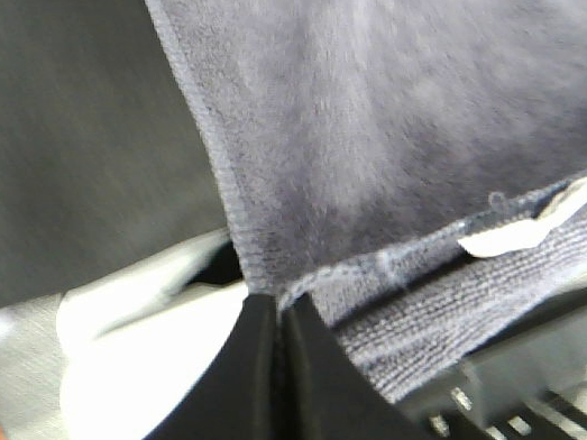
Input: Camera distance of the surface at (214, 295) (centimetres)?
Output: 34.8 cm
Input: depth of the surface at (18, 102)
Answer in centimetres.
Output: 27.3 cm
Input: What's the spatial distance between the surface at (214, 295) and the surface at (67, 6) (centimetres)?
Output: 18.4 cm
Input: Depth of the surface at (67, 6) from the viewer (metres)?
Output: 0.271 m
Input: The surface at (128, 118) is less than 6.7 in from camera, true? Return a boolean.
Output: false
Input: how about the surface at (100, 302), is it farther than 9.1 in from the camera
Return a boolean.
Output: true
